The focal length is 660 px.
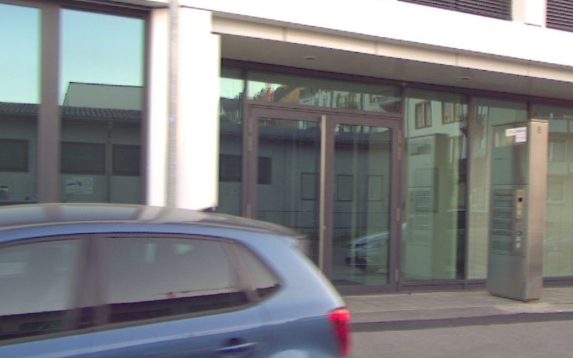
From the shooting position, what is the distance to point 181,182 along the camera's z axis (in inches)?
289

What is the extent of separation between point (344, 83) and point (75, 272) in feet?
27.8

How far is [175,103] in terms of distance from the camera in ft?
24.1

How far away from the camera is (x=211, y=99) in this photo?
7707 millimetres

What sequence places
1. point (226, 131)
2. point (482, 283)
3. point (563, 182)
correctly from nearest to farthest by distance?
point (482, 283) < point (226, 131) < point (563, 182)

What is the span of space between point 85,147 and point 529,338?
17.4 m

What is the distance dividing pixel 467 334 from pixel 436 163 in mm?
4685

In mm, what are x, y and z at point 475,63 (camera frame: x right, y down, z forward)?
(2670, -1564, 9449)

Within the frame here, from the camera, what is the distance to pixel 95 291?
9.45ft

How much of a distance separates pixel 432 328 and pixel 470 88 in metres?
4.89

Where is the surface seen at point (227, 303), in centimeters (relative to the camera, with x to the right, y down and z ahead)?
(-29, 58, 316)

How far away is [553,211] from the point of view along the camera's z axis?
156 feet

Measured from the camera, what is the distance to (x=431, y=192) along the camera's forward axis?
11527 mm

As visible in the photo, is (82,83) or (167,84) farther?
(82,83)

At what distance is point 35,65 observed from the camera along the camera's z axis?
7.04 meters

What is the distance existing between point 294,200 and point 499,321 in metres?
18.6

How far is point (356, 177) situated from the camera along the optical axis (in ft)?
89.7

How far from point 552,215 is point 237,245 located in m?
48.4

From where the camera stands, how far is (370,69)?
993cm

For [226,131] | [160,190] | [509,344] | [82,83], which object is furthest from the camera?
[82,83]

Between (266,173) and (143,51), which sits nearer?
(143,51)

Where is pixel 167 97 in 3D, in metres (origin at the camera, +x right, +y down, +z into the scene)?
(-1.27, -0.83, 7.04)

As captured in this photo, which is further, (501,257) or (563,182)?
(563,182)
